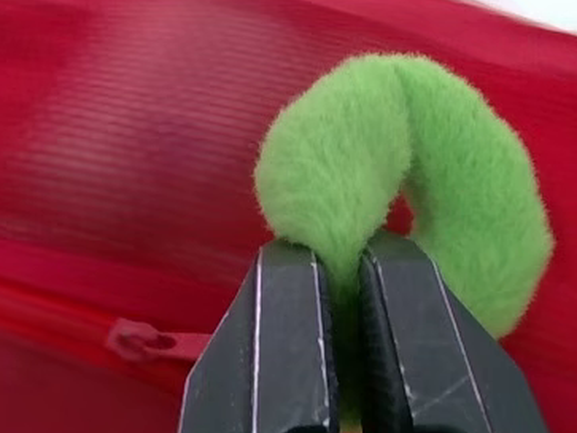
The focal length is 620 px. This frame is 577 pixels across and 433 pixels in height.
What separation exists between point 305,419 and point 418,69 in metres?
0.063

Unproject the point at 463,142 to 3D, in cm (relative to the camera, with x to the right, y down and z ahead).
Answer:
(2.7, -1.1, 9.6)

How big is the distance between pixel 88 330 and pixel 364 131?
5.9cm

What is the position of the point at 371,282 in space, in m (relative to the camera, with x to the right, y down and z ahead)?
(0.010, 0.008, 0.075)

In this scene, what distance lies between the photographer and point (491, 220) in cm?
9.7

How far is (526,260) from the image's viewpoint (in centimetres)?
9.9

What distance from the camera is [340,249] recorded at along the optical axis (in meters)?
0.082

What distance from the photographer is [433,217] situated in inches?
3.88

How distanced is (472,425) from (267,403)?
19 millimetres

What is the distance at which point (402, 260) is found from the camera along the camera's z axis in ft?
0.261

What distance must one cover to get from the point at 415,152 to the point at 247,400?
0.052m

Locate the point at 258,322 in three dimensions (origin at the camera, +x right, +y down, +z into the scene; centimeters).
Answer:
(-0.3, 1.1, 6.7)

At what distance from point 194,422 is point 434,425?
0.023 metres

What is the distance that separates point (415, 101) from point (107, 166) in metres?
0.072

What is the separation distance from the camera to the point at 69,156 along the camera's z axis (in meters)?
0.138

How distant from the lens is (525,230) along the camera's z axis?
9.9 cm

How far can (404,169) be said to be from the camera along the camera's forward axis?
9.5 cm

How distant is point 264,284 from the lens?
0.241 feet
